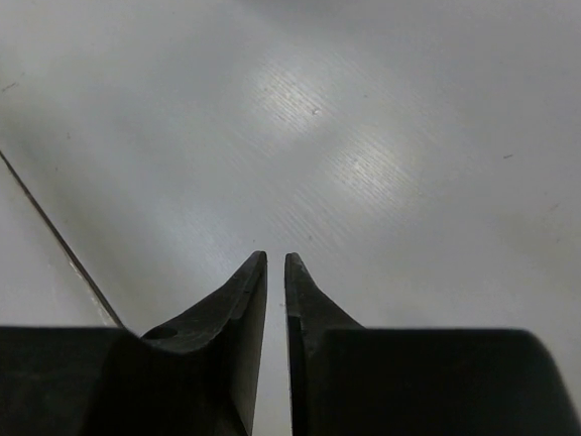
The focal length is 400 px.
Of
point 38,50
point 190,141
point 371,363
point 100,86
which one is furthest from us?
point 38,50

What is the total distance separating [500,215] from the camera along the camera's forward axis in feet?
0.932

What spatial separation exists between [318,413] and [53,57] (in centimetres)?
54.9

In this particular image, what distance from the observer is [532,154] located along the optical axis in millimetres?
280

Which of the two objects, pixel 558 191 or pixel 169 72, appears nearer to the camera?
pixel 558 191

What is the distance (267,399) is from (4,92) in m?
0.478

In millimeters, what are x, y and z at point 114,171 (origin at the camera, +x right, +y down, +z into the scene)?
(-184, -49, 411)

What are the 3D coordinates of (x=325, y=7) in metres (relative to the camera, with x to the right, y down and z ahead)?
(0.031, -0.185, 0.343)

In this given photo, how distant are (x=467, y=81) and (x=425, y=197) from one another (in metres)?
0.094

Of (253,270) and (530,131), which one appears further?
(530,131)

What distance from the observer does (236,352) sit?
0.231 feet

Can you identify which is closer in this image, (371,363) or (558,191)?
(371,363)

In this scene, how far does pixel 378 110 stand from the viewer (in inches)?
12.61

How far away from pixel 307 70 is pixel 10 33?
40.6 cm

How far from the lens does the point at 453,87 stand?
302 millimetres

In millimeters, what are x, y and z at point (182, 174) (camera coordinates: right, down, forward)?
(-105, -42, 381)

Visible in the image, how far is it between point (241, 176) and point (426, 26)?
0.197 m

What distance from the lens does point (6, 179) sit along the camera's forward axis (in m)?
0.464

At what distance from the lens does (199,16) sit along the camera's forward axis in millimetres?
389

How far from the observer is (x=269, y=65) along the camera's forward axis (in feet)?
1.173

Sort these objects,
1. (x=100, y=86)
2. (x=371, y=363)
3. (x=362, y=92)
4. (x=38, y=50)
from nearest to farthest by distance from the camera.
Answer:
(x=371, y=363) → (x=362, y=92) → (x=100, y=86) → (x=38, y=50)

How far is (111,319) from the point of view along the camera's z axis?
396 mm

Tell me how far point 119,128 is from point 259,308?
364mm
